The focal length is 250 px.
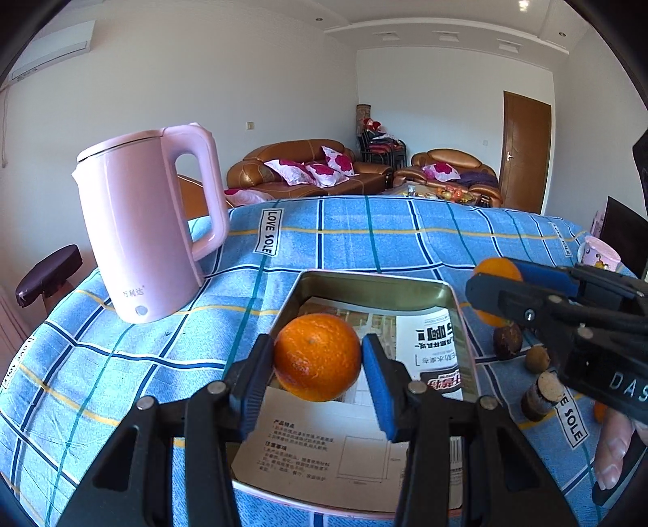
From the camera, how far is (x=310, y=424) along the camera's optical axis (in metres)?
0.15

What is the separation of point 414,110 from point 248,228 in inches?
169.09

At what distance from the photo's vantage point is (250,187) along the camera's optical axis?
7.005 ft

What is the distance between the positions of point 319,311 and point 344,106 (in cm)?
424.2

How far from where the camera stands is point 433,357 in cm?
19.2

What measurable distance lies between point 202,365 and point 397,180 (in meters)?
3.38

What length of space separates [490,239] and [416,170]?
321.4 cm

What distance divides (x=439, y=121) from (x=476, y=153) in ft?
2.60

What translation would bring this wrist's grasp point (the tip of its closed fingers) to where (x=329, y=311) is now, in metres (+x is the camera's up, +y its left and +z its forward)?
(0.000, -0.013, 0.120)

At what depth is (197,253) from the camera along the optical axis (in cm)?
28.4

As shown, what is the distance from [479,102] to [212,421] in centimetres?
457.3

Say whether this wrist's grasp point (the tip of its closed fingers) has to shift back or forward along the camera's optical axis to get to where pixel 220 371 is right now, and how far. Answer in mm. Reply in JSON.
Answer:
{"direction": "forward", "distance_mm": 56}

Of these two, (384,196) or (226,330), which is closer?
(226,330)

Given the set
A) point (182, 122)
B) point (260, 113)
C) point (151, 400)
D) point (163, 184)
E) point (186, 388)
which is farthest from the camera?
point (260, 113)

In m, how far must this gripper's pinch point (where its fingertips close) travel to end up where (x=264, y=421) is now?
0.08

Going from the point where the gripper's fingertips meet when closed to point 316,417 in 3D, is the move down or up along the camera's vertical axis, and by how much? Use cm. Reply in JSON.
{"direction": "down", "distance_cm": 6.6}

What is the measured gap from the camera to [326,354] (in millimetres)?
106

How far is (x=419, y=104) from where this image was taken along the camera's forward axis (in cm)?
311.6

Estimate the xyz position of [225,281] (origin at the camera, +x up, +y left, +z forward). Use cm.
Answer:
(-0.6, 11.9, 30.6)

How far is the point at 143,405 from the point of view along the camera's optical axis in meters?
0.06

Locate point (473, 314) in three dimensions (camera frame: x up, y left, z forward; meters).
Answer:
(-0.041, -0.175, 0.235)

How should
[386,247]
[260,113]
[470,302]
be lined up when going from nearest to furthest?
1. [470,302]
2. [386,247]
3. [260,113]

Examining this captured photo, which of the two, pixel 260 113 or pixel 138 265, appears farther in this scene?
pixel 260 113

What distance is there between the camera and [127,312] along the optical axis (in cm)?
23.3

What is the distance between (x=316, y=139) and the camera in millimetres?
2890

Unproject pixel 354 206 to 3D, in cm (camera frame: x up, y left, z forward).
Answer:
(11.6, -6.1, 39.3)

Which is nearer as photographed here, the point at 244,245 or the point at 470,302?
the point at 470,302
